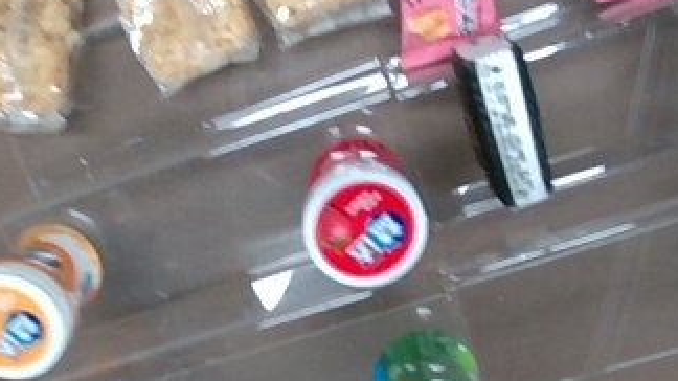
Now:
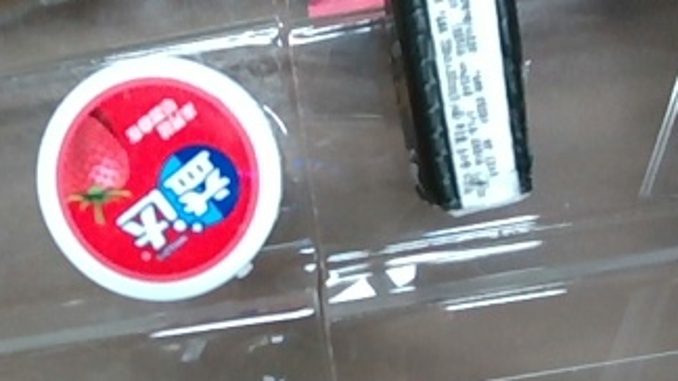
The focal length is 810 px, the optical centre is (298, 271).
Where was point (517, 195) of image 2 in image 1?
[546, 196]
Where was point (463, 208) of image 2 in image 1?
[516, 205]
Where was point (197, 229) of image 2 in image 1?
[389, 251]
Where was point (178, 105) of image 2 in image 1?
[369, 192]
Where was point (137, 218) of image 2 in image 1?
[357, 250]
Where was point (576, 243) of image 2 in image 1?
[588, 164]
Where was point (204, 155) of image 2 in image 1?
[387, 215]
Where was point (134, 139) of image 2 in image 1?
[352, 213]
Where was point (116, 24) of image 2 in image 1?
[262, 69]
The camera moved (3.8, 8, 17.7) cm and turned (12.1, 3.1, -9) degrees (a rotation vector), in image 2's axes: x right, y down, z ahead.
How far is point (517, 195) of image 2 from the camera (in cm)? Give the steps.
In image 1: (546, 196)
Lens distortion: small
Corrected for the turn = (546, 196) rotated by (-12.1, -3.1, 9) degrees = (496, 403)
Shift in y = 403 - 195 = 208 px
Pixels from centre = 403 - 271 = 132 px
Depth = (focal length * move down - pixels from centre * move ahead) / shift = (810 * 8 - 132 * 17.7) / 208 = (6480 - 2336.4) / 208 = 4143.6 / 208 = 19.9 cm
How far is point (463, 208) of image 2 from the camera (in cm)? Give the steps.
In image 1: (516, 205)
Lens distortion: small
Corrected for the turn = (516, 205) rotated by (-12.1, -3.1, 9) degrees = (466, 407)
Shift in y = 407 - 208 = 199 px
Pixels from centre = 407 - 271 = 136 px
Depth = (focal length * move down - pixels from centre * move ahead) / shift = (810 * 8 - 136 * 17.7) / 199 = (6480 - 2407.2) / 199 = 4072.8 / 199 = 20.5 cm
